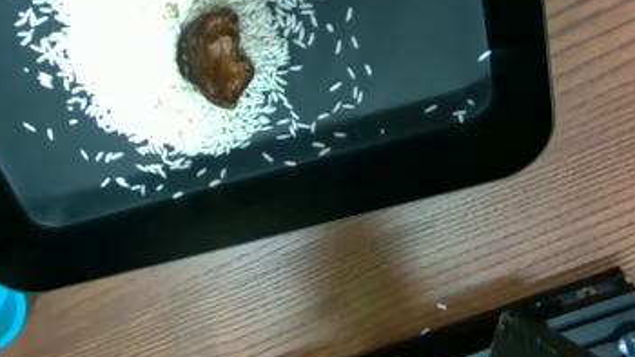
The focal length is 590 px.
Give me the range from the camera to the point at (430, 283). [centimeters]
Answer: 36cm
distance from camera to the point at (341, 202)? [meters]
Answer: 0.30m
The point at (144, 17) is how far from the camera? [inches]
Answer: 10in
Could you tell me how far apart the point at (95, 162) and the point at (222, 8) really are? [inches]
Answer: 4in
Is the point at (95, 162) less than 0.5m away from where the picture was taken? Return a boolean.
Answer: true
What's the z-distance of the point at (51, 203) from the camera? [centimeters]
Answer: 30cm
